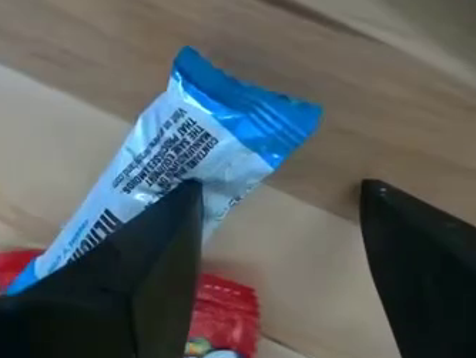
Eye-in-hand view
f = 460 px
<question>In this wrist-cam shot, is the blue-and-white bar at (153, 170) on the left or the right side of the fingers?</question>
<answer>left</answer>
